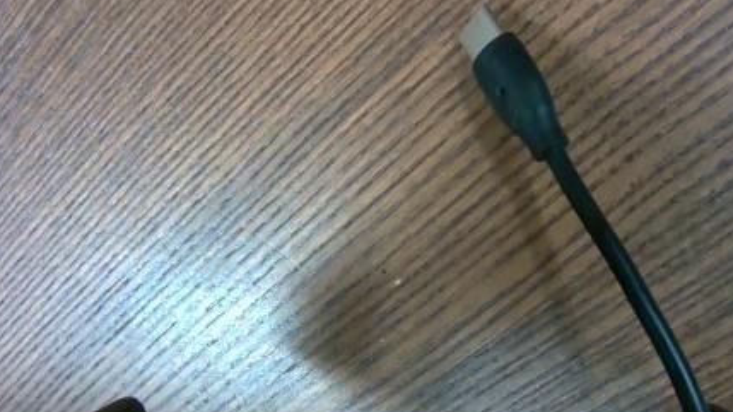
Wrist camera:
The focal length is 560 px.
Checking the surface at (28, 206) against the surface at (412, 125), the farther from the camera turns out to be the surface at (28, 206).
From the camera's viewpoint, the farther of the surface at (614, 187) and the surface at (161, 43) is the surface at (161, 43).
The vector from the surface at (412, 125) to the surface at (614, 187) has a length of 3.9 cm.
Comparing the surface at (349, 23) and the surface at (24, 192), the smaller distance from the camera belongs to the surface at (349, 23).
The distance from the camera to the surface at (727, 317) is 9.1 cm.
